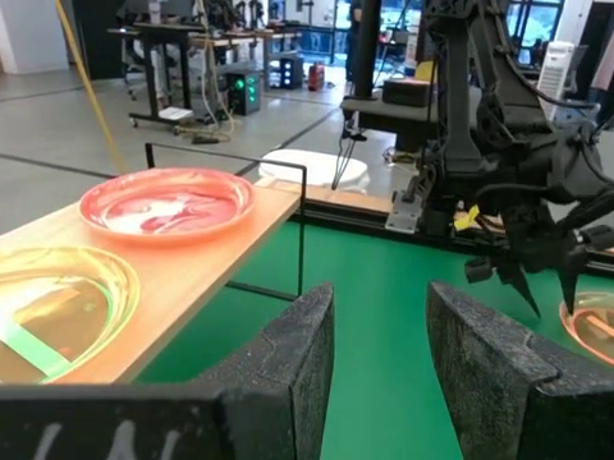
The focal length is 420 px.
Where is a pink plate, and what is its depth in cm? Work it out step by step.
Pixel: (157, 205)
Endpoints: (79, 206), (251, 206)
Apparent size = 251 − 79 = 172 px
True size ≈ 15.0 cm
Depth = focal length × true size / apparent size = 420 × 15.0 / 172 = 36.6 cm
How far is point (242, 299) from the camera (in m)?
0.52
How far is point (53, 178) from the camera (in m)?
2.60
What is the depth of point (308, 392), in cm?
7.0
